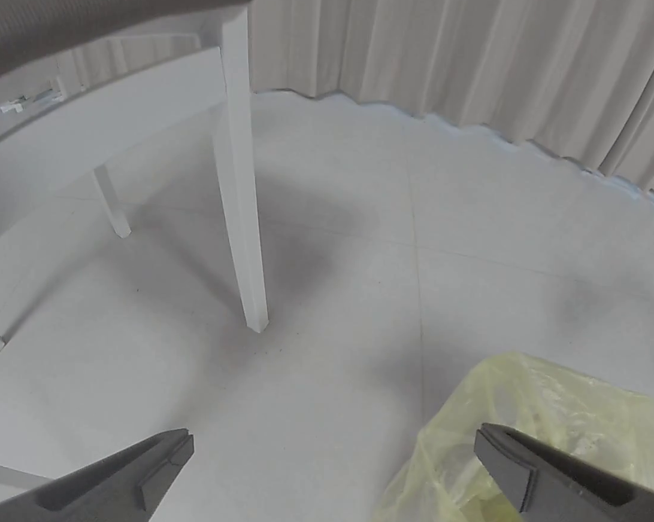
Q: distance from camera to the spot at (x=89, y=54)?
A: 101.8 centimeters
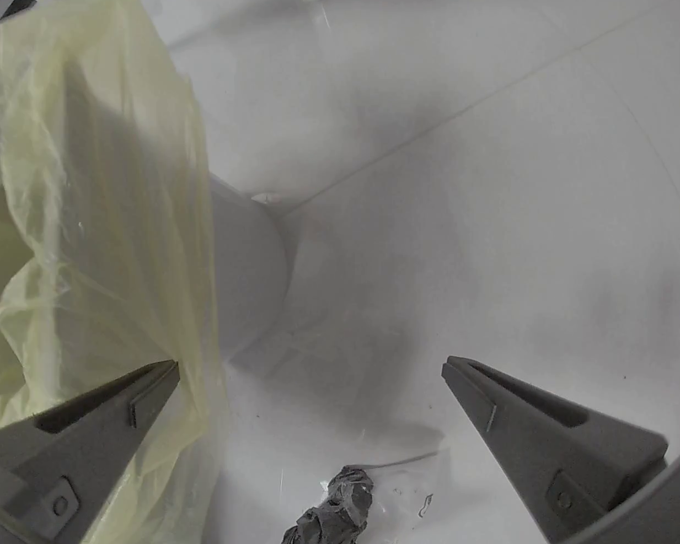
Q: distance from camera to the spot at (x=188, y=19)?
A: 37.3 centimeters
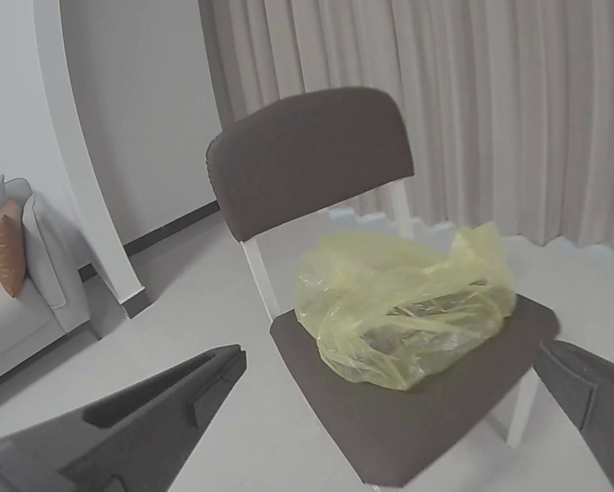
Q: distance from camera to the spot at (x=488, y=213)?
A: 135.2 centimeters
